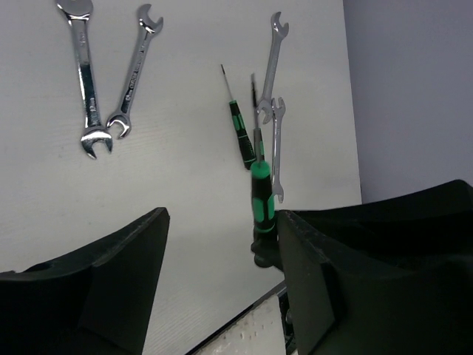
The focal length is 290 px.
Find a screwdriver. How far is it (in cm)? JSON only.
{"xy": [247, 151], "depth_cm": 40.1}
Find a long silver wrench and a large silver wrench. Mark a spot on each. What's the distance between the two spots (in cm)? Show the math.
Long silver wrench: at (279, 31), depth: about 45.1 cm
Large silver wrench: at (150, 29), depth: about 30.9 cm
Offset in the image plane: about 17.8 cm
Depth offset = 45.1 - 30.9 = 14.2 cm
Distance = sqrt(offset in the image plane^2 + depth offset^2) = sqrt(17.8^2 + 14.2^2) = 22.8 cm
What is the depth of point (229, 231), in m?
0.39
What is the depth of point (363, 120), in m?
0.68
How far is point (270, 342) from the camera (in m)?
0.45
